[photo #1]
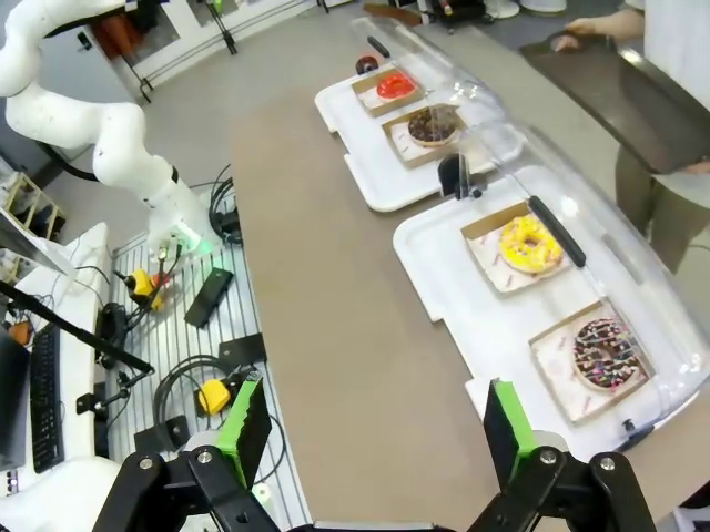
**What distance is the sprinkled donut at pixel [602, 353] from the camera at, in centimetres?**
43.7 centimeters.

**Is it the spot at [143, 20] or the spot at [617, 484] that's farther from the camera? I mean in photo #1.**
The spot at [143, 20].

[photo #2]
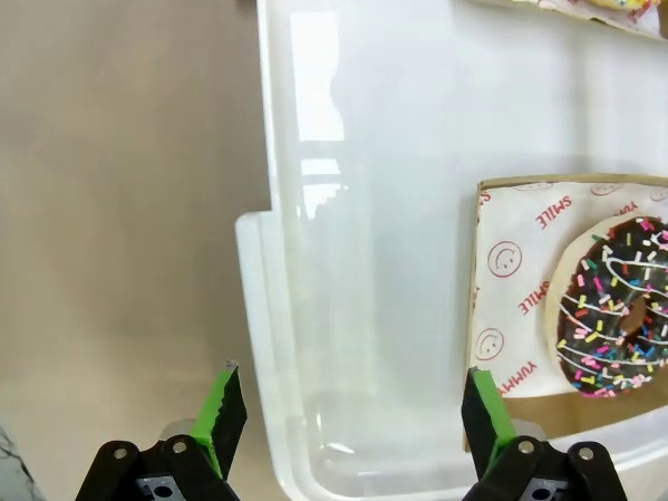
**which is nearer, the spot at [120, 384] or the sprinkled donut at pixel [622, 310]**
The sprinkled donut at pixel [622, 310].

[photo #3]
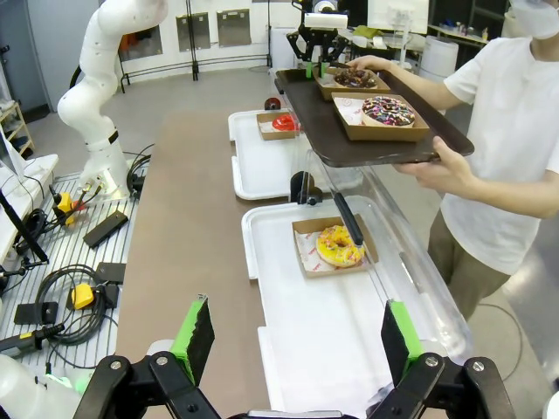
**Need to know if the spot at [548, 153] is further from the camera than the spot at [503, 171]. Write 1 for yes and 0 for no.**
0

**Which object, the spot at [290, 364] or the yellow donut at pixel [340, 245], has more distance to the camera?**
The yellow donut at pixel [340, 245].

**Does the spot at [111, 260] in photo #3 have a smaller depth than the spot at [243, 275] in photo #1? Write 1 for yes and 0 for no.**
1

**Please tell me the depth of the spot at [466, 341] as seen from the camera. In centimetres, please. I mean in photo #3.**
34.0 centimeters.

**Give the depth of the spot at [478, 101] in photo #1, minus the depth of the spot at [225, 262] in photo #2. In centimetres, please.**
35.5 centimeters.

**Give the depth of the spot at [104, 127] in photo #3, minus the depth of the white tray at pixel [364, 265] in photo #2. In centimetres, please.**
67.9 centimeters.

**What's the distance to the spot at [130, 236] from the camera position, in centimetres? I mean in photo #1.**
242.9 centimeters.

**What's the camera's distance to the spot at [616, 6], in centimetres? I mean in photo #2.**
12.9 centimeters.

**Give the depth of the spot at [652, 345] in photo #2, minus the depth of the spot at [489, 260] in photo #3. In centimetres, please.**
-51.8 centimeters.

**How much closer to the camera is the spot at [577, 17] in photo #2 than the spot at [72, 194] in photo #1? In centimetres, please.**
302.8 centimeters.

